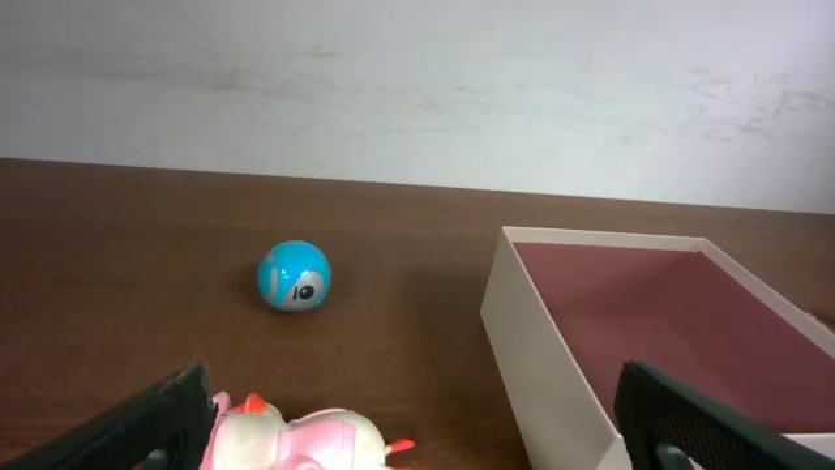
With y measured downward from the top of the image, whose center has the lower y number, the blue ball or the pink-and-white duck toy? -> The blue ball
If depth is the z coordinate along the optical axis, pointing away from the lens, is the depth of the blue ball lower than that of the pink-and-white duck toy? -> No
